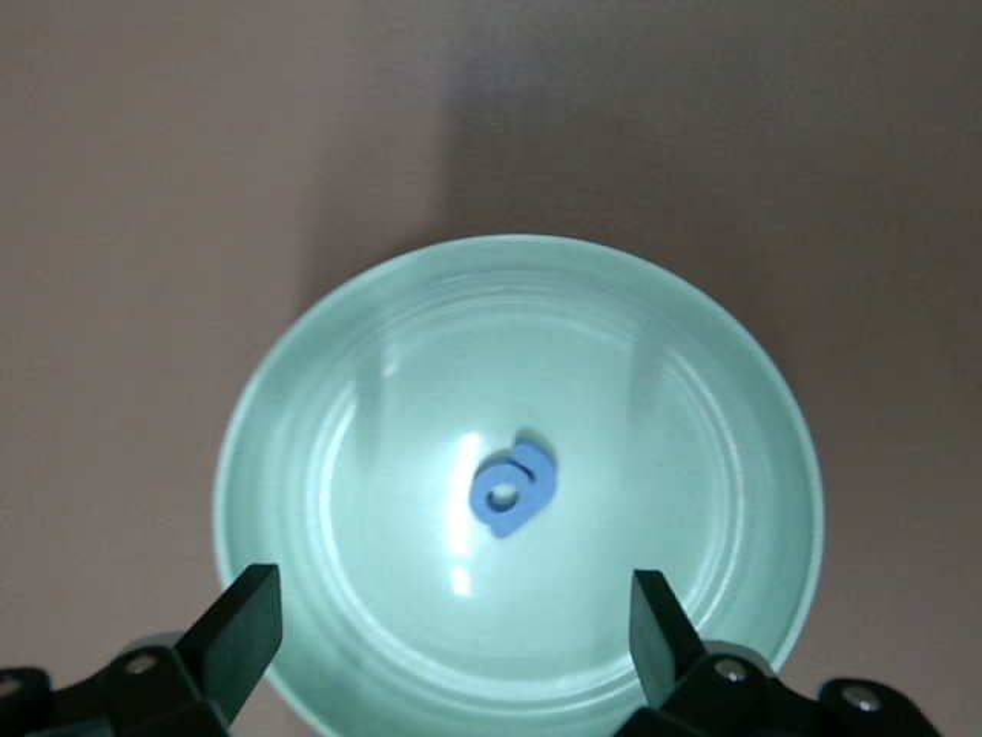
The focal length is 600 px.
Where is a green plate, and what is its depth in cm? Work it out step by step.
Pixel: (384, 386)
Opposite edges: (214, 485), (821, 485)
Apparent size = 821 − 214 = 607 px
Physical size ≈ 19.5 cm
Distance from the camera = focal length × physical size / apparent size = 600 × 19.5 / 607 = 19.3 cm
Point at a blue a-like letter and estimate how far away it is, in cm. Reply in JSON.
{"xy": [513, 492], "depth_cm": 21.4}
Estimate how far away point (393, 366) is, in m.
0.204
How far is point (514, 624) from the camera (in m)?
0.225
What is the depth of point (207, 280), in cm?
21.0
